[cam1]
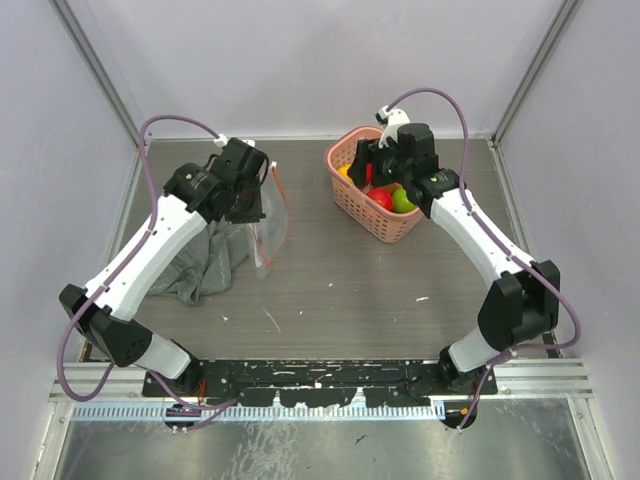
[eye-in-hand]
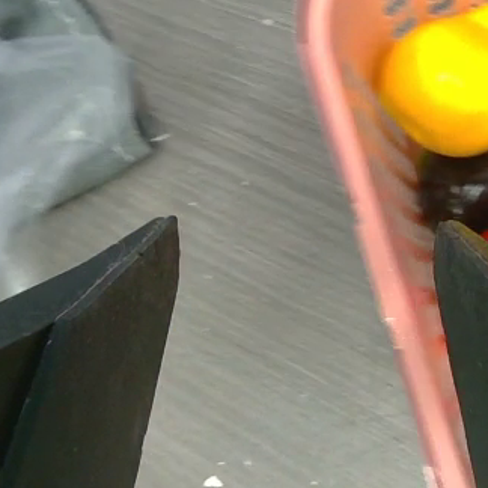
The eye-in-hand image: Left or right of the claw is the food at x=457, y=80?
right
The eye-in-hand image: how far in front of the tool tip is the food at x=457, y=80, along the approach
119 millimeters
